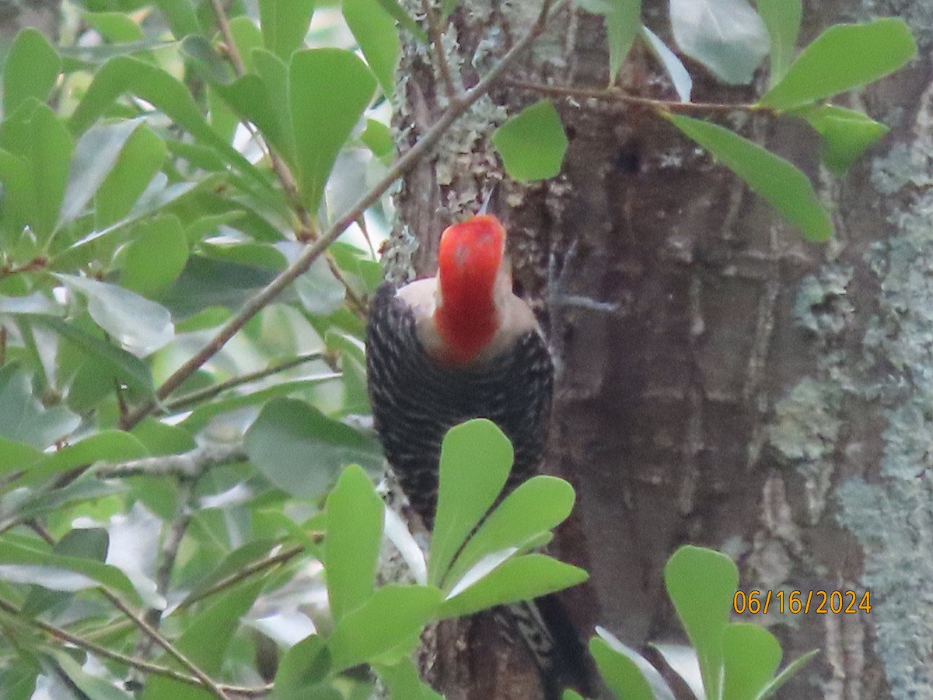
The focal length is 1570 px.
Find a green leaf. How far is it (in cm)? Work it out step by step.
Pixel: (158, 97)
Endpoints: (95, 76), (263, 177)
Apparent size = √((263 - 95)² + (177 - 76)²) = 196 px
Actual size ≈ 6.2 cm
Depth = focal length · actual size / apparent size = 1570 · 6.2 / 196 = 49.7 cm
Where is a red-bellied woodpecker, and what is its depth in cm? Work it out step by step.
Pixel: (456, 360)
Endpoints: (428, 526), (476, 218)
Apparent size = √((476 - 428)² + (526 - 218)²) = 312 px
Actual size ≈ 11.8 cm
Depth = focal length · actual size / apparent size = 1570 · 11.8 / 312 = 59.4 cm
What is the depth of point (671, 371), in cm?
51.8
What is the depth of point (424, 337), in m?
0.602
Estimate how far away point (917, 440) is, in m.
0.510
